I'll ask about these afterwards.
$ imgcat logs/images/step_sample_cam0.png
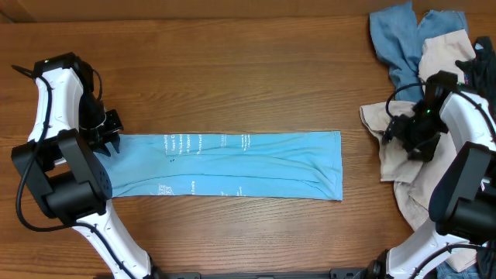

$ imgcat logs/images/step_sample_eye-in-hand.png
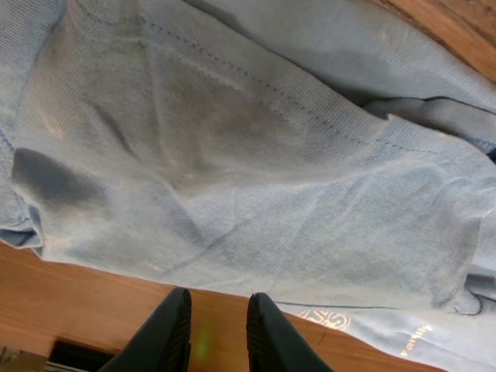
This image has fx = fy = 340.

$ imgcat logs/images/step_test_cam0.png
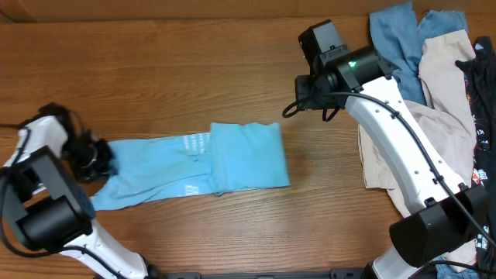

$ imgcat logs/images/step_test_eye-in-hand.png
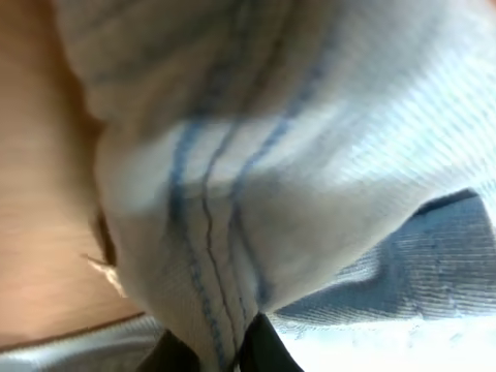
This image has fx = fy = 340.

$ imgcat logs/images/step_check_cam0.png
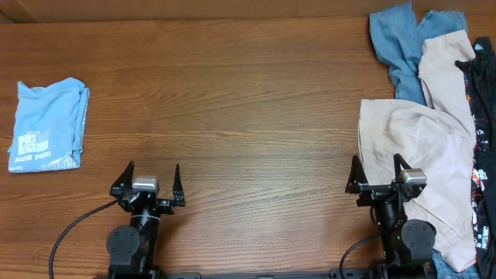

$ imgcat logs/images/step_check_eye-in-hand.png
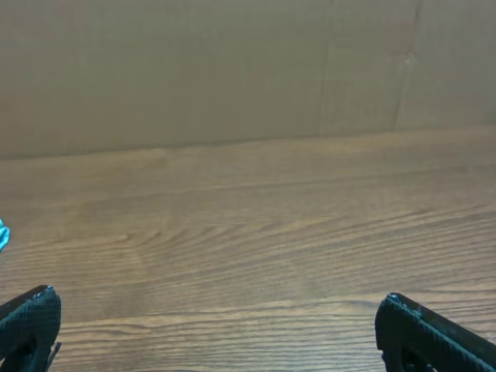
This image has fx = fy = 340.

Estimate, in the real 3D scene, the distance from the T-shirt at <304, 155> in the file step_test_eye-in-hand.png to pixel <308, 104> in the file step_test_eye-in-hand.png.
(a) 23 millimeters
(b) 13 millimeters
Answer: b
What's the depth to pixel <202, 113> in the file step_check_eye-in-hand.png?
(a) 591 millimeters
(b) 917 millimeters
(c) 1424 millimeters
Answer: a
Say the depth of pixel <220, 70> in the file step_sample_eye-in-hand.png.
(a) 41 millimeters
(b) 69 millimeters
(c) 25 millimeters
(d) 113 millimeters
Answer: d
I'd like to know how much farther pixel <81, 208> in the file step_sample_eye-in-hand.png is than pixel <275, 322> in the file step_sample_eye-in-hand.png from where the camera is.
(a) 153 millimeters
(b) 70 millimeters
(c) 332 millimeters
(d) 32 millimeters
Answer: b
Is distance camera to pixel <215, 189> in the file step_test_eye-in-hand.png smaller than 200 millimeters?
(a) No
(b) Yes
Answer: b
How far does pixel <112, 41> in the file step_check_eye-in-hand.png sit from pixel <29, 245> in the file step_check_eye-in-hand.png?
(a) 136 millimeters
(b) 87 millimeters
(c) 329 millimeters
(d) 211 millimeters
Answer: c
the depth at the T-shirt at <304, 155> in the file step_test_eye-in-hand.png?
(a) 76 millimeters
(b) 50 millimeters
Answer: a
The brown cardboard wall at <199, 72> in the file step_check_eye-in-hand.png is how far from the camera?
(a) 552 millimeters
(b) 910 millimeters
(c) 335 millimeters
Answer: a
